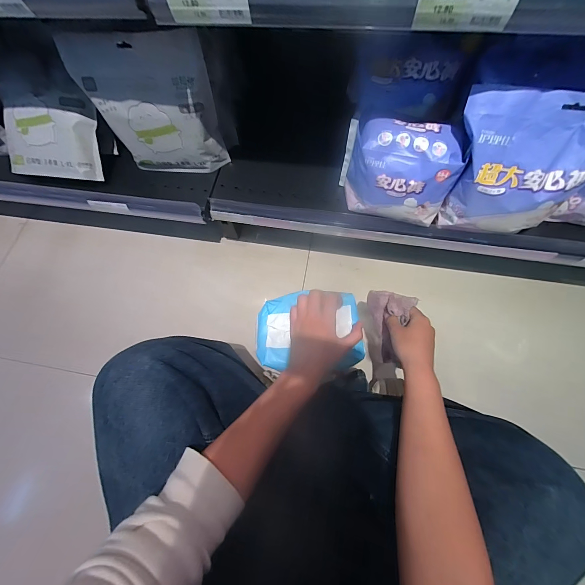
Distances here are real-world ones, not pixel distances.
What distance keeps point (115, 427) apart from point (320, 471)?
252mm

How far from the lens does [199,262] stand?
0.740 meters

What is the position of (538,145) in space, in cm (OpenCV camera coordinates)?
(33.1, -19.8, 38.8)

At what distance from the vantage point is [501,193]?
427mm

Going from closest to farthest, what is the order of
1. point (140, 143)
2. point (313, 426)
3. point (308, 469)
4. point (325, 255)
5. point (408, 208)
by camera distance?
point (308, 469) → point (313, 426) → point (408, 208) → point (140, 143) → point (325, 255)

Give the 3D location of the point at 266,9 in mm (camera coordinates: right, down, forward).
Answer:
(-29, -307, 313)

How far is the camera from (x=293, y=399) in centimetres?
37.6

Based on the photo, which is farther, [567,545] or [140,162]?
[140,162]

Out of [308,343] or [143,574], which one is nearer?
[143,574]

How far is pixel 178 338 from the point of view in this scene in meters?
0.416

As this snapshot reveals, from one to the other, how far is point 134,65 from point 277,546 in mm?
700

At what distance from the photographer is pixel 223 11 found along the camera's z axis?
0.316 metres

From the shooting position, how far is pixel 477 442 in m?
0.329

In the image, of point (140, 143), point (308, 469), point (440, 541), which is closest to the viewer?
point (440, 541)

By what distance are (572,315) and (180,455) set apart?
109.1 cm

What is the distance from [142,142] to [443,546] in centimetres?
72.7

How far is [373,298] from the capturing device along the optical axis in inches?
20.21

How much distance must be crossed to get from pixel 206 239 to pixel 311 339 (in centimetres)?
46.8

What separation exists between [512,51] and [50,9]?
2.056ft

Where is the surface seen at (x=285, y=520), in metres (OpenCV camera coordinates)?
(-0.008, 0.265, 0.335)

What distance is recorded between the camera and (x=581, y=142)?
0.385 metres

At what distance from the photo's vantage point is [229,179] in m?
0.607

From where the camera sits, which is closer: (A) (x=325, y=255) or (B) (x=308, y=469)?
(B) (x=308, y=469)
